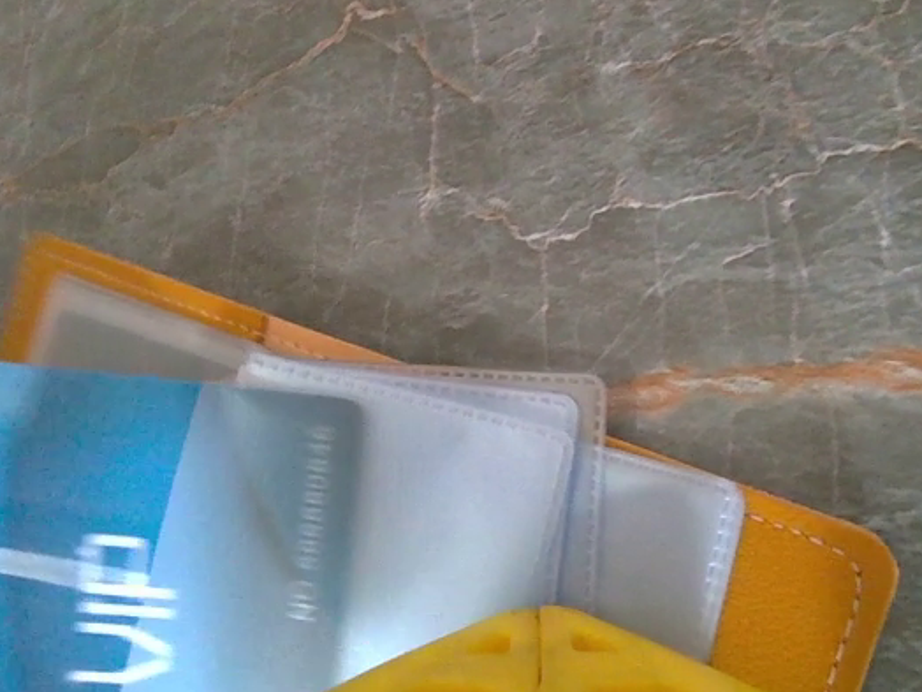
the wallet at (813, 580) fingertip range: 4 cm.
